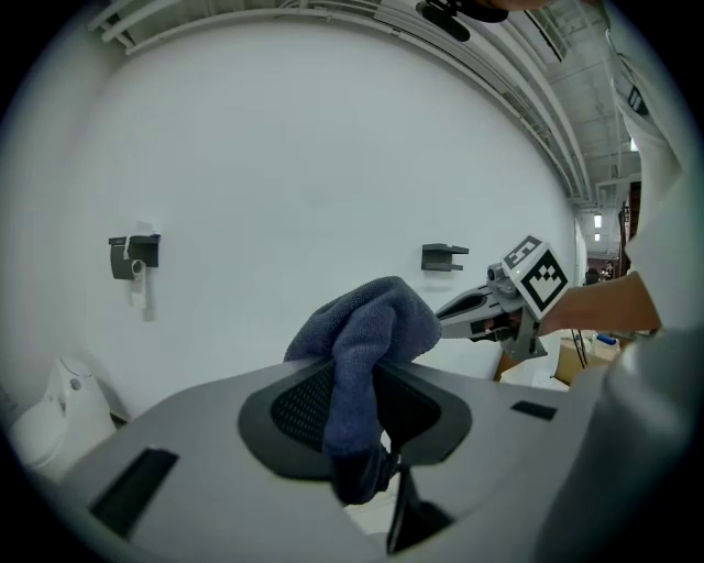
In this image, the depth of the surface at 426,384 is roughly 6.8 centimeters.
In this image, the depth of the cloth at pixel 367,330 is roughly 10.3 centimeters.
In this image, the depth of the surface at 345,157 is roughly 49.1 centimeters.
